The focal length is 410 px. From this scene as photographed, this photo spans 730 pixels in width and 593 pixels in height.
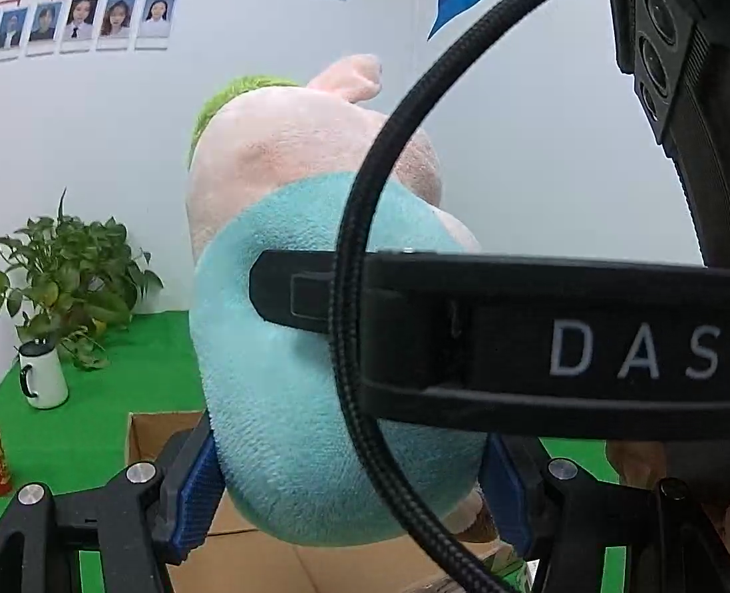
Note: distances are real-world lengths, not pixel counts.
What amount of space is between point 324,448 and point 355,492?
0.01 meters

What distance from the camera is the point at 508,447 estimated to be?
0.290 ft

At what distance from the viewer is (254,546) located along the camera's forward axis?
42.9cm

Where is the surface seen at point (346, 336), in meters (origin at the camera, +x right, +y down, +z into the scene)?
(-0.003, 0.007, 0.066)

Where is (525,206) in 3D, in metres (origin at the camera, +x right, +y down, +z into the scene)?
(0.390, -0.214, 0.921)

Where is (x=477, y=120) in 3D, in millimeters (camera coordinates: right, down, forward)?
(320, -491, 1041)

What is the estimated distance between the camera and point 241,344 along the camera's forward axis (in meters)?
0.10

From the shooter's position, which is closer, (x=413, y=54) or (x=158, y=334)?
(x=158, y=334)

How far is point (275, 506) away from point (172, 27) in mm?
1414

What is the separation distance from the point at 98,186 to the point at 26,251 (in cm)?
30.7

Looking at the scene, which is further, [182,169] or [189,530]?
[182,169]

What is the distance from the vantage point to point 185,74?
3.475ft

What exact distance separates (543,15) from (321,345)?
1.08 metres

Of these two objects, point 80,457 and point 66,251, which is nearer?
point 80,457

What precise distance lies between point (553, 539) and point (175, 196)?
1.30m

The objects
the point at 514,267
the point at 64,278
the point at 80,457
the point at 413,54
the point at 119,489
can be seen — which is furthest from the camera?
the point at 413,54

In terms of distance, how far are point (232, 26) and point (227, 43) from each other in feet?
0.21

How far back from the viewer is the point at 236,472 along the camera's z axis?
0.302ft

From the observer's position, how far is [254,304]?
0.10 meters

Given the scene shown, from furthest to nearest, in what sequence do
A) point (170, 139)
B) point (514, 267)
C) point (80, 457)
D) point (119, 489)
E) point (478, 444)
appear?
point (170, 139)
point (80, 457)
point (478, 444)
point (119, 489)
point (514, 267)

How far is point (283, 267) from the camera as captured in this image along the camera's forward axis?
0.287ft

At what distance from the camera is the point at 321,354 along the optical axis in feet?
0.31

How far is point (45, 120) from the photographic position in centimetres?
88.5
